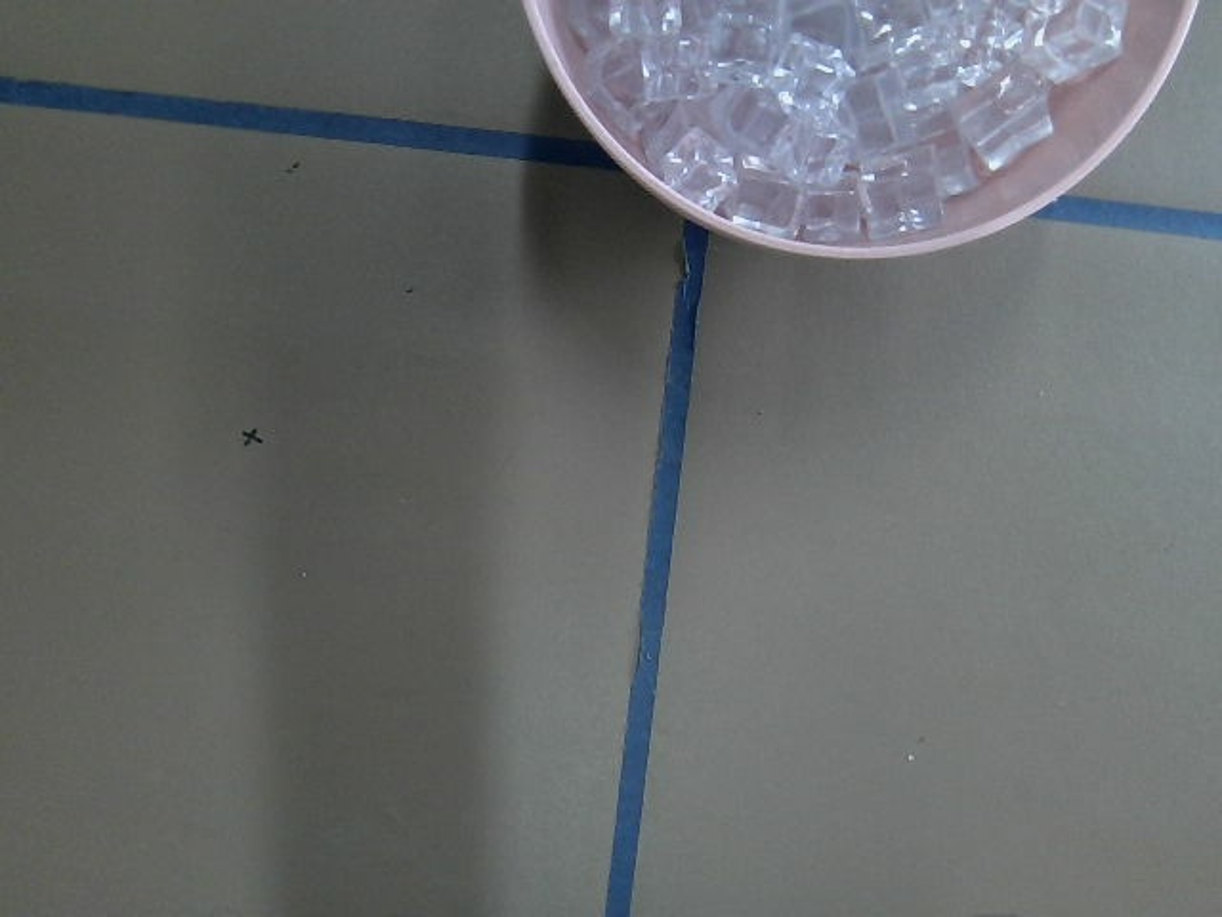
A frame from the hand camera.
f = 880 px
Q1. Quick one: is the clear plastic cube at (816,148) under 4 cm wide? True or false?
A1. True

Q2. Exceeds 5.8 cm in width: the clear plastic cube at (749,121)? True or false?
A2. False

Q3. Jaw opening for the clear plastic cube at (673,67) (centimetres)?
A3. Roughly 2.1 cm.

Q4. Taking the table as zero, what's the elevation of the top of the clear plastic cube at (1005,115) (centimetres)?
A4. It reaches 6.2 cm.

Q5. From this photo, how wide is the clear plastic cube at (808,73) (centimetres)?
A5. 2.5 cm or so.

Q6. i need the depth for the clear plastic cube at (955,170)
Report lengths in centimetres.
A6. I'd estimate 29.6 cm.

